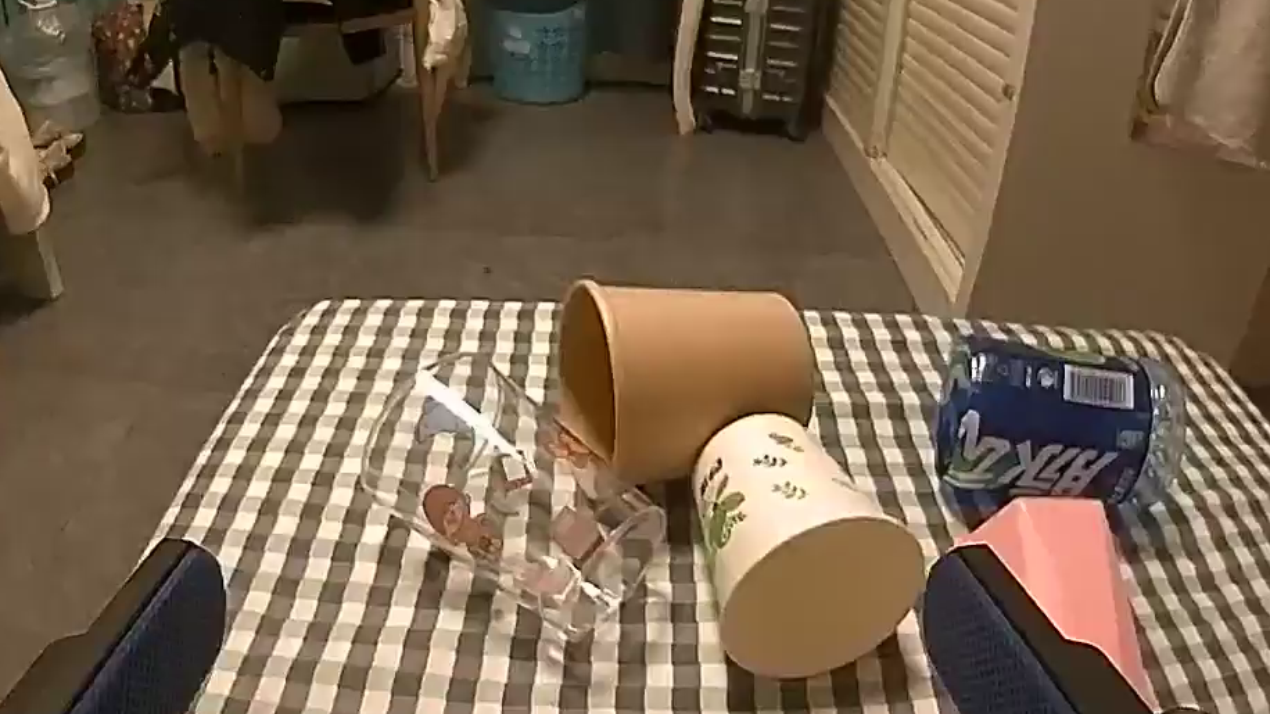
Coming at the white paper cup at <815, 569> from the side opposite the blue bottle at <1023, 419>: is that the left or right in the camera image? left
After turning the image a quarter turn clockwise, would the blue bottle at <1023, 419> sit below or above the white paper cup at <815, 569>? below
If a printer prints this photo starting from its top edge, which of the blue bottle at <1023, 419> or the white paper cup at <815, 569> gets printed first? the blue bottle
